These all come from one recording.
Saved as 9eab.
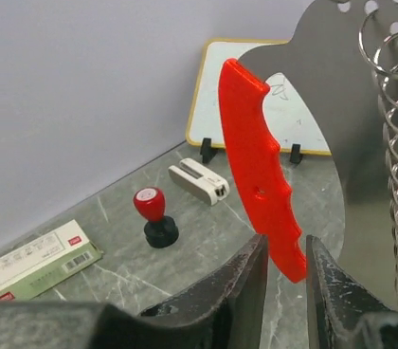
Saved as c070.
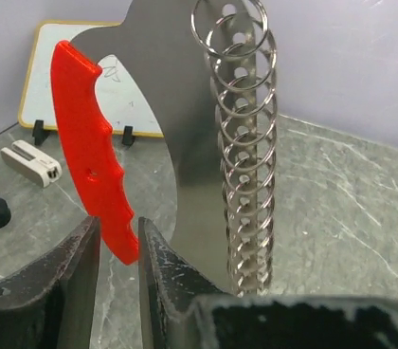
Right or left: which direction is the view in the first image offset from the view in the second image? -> Left
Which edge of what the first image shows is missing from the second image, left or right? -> Left
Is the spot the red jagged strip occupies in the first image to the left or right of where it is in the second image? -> Right
